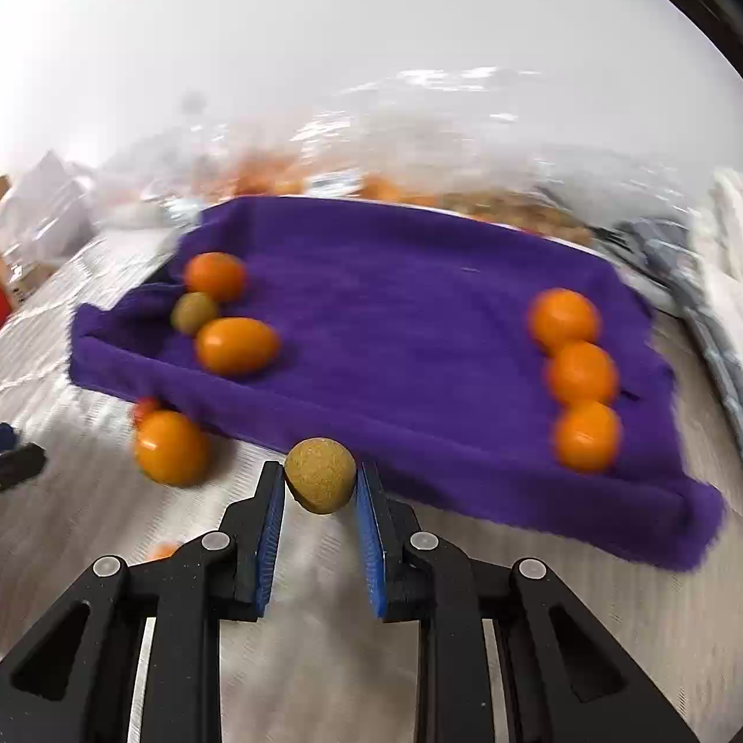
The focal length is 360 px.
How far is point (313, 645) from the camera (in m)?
0.11
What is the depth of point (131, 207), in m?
0.35
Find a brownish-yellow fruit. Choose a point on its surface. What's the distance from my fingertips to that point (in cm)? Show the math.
Where the fingertips would meet: pixel (322, 480), depth ≈ 12.9 cm
Brownish-yellow fruit: pixel (320, 464), depth ≈ 11.1 cm
Forward = object depth - fingertip depth = 11.1 - 12.9 = -1.8 cm
Right of the fingertips ≈ -0.1 cm
Down from the fingertips ≈ -1.0 cm
Distance = sqrt(forward^2 + right^2 + down^2) = sqrt((-1.8)^2 + (-0.1)^2 + (-1.0)^2) = 2.1 cm
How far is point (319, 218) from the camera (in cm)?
27.7
